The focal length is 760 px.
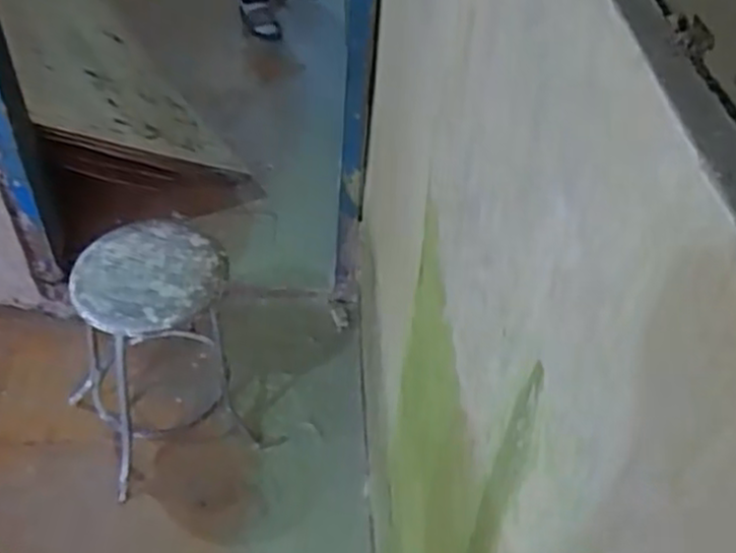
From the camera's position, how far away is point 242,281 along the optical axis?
199.2 centimetres

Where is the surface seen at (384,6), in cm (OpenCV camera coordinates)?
(3.1, -50.9, 143.0)

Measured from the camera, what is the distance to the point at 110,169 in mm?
1937

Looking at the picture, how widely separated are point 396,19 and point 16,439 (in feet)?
4.04

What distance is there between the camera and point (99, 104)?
2.10m

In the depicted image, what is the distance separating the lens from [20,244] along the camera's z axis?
1797 millimetres

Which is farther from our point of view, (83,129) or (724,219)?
(83,129)

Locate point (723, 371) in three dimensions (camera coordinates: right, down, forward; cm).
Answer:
(11.6, 3.1, 24.1)

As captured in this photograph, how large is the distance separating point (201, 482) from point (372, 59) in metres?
0.96

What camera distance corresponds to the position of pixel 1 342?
1.89 metres

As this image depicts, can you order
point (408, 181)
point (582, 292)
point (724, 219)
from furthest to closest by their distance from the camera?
point (408, 181)
point (582, 292)
point (724, 219)

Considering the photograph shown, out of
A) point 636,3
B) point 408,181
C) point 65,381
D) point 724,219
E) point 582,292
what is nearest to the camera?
point 724,219

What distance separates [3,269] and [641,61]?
72.53 inches

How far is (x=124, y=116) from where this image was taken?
209.6 centimetres

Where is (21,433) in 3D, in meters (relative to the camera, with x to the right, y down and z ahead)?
(-0.779, 0.354, 1.748)

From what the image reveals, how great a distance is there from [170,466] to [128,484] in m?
0.10

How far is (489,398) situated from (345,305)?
1.43 meters

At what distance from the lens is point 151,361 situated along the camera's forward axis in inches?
70.89

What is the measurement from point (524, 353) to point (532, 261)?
0.06 m

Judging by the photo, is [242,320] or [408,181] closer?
[408,181]

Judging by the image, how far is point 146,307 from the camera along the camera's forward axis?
136.9cm

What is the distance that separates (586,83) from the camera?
1.209 ft
